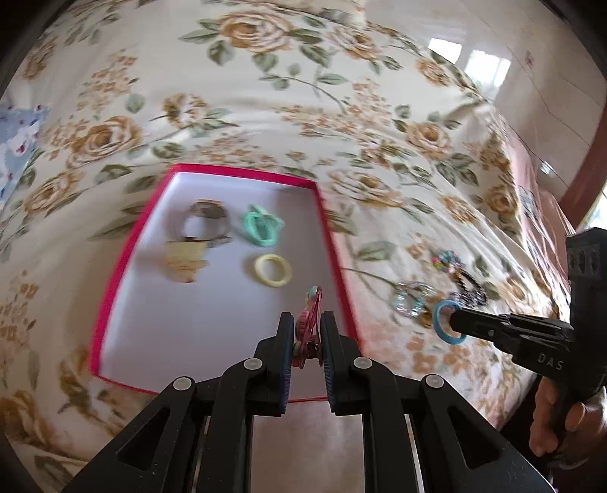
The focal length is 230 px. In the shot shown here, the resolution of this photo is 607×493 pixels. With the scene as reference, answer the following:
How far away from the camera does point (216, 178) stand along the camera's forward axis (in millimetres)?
303

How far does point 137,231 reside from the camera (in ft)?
0.626

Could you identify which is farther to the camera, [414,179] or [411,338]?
[414,179]

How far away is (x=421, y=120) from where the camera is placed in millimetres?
560

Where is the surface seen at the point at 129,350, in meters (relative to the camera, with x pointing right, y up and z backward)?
(-0.148, -0.075, -0.141)

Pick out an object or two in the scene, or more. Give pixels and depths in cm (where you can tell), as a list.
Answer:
- mint-green hair tie [261, 225]
- pink hair clip [311, 322]: 11.2 cm
- yellow hair ring [272, 270]
- shallow red-rimmed tray [114, 288]: 14.9 cm
- grey-brown bracelet [205, 223]

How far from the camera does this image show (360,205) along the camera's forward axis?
35.8cm

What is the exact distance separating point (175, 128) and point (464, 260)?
60.0cm

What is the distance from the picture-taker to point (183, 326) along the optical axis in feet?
0.573

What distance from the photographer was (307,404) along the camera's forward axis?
0.162 m

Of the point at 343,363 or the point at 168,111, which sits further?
the point at 168,111

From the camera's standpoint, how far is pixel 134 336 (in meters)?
0.150

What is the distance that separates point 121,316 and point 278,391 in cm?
18.0

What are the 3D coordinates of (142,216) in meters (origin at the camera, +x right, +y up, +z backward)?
(-0.176, 0.046, -0.200)

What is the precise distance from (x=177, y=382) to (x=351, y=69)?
0.662 m

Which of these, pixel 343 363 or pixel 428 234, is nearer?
pixel 343 363

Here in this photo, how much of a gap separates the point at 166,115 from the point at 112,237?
0.309m

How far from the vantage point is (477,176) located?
22.89 inches
